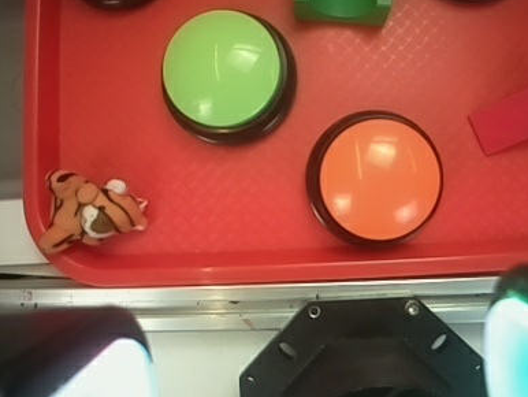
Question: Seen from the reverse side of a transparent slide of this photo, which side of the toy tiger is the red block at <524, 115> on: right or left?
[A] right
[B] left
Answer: B

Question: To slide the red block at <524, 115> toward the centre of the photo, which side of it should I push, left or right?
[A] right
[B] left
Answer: A

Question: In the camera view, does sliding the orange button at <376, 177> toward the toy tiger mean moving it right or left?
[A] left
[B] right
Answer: A

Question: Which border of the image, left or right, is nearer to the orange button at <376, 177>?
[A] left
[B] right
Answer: B

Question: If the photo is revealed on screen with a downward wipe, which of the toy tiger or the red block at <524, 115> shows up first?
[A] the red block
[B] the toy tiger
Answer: A

